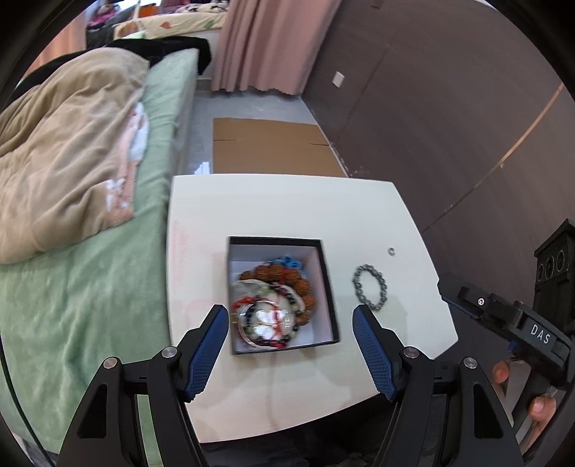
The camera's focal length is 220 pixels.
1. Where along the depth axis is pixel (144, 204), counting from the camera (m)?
Approximately 0.272 m.
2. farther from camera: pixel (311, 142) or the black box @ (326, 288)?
My answer is pixel (311, 142).
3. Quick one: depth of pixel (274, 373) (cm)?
It's 21.8 cm away.
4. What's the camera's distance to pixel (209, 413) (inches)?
Maybe 6.9 in.
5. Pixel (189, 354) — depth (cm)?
Estimated at 7.2 cm.
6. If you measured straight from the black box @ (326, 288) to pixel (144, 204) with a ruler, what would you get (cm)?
They're about 27.9 cm apart.
